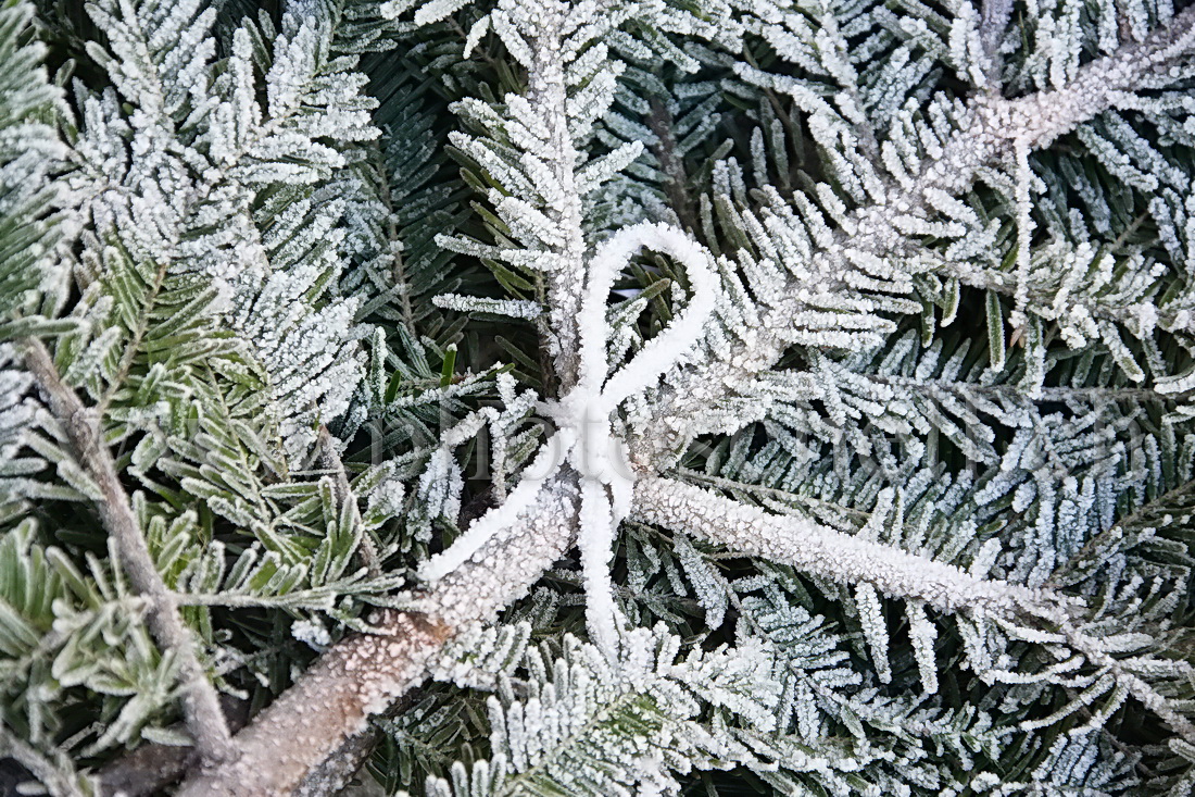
How wide does the frosted fir branch @ column 834, row 551 measure (metres)? Just the number.
0.013
Next: the twisted bow knot or the thin brown branch @ column 133, row 555, which is closer to the camera?
thin brown branch
What size is the thin brown branch @ column 133, row 555 along its longest edge (metres)? Just the number.
0.110
Longest visible extent of the twisted bow knot (metres)? Just the number.
0.115
Estimate how far from the lens the frosted fir branch @ column 834, row 551 is. (in metres) Just the number.
0.345
